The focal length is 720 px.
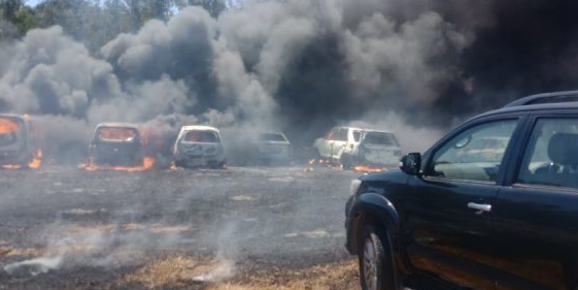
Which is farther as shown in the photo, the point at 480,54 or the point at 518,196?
the point at 480,54

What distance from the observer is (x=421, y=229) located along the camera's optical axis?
496cm

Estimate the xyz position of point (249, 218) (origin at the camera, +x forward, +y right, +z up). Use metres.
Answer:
(10.94, -0.59, -1.10)

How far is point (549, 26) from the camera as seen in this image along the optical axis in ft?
101

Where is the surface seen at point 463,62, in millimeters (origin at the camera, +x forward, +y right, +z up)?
(32808, 7913, 3746)

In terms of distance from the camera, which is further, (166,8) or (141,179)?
(166,8)

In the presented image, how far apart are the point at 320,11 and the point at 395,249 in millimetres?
30457

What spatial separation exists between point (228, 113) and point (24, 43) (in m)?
10.6

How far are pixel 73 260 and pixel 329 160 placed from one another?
62.3 feet

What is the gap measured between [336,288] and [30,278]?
9.38 ft

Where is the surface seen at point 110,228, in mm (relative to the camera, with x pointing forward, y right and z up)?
(9917, -2433, -1138)

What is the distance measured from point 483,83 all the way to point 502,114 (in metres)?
28.9

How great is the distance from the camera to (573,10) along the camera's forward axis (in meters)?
30.2

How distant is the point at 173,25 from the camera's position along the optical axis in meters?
33.1

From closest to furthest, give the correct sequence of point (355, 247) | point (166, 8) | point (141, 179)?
point (355, 247)
point (141, 179)
point (166, 8)

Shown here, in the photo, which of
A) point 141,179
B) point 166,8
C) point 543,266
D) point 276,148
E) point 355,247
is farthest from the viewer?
point 166,8

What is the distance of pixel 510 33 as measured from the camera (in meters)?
31.7

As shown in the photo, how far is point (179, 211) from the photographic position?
11757 millimetres

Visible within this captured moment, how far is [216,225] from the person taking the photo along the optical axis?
10.1 metres

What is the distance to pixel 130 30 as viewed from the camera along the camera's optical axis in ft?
173

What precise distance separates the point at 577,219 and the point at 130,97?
2944cm

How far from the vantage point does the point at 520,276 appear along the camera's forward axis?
3937 mm
